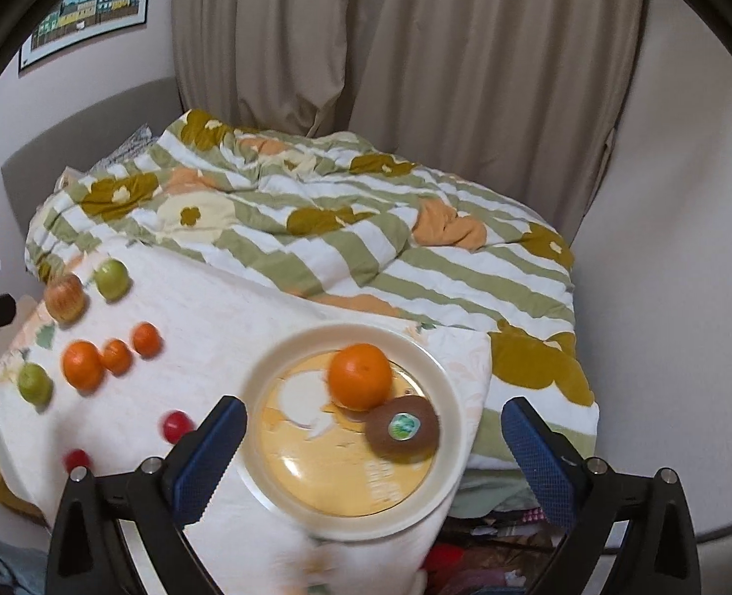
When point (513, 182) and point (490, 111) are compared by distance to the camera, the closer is point (490, 111).
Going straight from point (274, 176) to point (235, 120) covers 77.6 centimeters.
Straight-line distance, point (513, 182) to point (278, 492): 137.7 centimeters.
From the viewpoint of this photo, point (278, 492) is 19.6 centimeters away.
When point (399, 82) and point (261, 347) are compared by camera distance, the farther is point (399, 82).
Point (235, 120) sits 127.8 centimeters from the camera.
